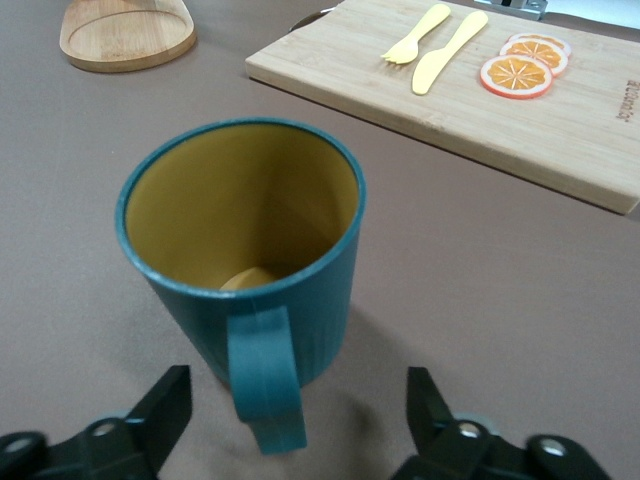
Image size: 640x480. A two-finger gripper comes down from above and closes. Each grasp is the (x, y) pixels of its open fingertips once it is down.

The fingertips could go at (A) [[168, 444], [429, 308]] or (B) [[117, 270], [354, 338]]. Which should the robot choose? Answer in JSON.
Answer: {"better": "B", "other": "off_balance"}

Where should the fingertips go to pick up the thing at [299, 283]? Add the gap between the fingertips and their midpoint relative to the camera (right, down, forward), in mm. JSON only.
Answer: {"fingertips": [[133, 286], [375, 240]], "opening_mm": 90, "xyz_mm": [-24, 7, 143]}

